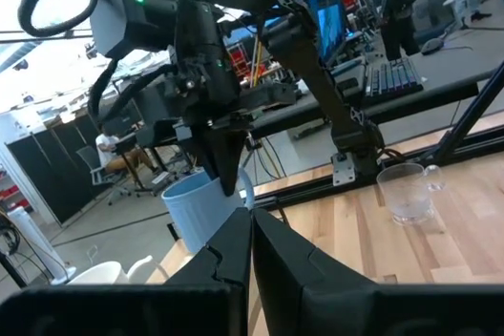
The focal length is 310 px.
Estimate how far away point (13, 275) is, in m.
2.89
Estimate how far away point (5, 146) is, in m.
4.41
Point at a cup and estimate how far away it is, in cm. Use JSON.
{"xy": [409, 181], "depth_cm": 55.9}
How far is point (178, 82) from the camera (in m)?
0.27
